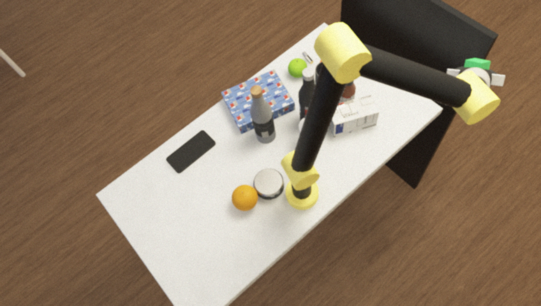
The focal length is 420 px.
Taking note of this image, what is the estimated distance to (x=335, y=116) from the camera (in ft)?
3.858

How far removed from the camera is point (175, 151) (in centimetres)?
125.5

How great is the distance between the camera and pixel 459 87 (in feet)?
2.435

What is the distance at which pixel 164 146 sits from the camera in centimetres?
127.5

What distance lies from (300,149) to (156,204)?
19.94 inches

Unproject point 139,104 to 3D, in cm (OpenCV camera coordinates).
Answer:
(-73.4, -27.3, 232.8)

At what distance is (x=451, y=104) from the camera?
29.96 inches

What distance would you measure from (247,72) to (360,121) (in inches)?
50.40

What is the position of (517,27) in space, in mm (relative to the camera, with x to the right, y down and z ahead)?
(1366, -694, 2303)

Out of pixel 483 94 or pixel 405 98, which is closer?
pixel 483 94

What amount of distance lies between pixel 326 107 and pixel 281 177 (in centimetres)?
41.0

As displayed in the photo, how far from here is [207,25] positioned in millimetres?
2553

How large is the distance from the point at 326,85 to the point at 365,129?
0.533m

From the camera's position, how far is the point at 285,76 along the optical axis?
1352 mm

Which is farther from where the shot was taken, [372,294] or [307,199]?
[372,294]

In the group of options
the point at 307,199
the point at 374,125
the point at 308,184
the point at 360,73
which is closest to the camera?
the point at 360,73

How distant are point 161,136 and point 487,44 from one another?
1.624 metres

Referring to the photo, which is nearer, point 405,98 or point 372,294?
point 405,98

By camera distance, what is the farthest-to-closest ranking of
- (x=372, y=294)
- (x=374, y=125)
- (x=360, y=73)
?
1. (x=372, y=294)
2. (x=374, y=125)
3. (x=360, y=73)

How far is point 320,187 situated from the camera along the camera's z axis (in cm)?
116.2

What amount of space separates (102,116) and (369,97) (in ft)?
5.431

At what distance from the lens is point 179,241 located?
1.131m

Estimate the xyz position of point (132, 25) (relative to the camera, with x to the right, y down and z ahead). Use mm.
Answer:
(-870, -802, 2620)
